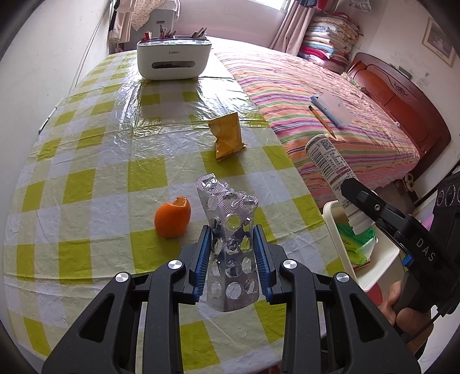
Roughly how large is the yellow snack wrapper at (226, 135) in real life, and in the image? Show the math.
Physical size: about 6.0 cm
Endpoints: (222, 116), (231, 154)
Size in pixels = sqrt((231 - 222)^2 + (154 - 116)^2) = 39 px
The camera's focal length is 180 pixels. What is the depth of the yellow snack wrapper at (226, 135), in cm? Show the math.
Depth = focal length * physical size / size in pixels = 180 * 6.0 / 39 = 27.7 cm
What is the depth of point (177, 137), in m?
0.282
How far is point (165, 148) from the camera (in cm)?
26.2
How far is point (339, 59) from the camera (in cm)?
164.5
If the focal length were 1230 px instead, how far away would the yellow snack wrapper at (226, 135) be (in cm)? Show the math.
Depth = focal length * physical size / size in pixels = 1230 * 6.0 / 39 = 189.2 cm
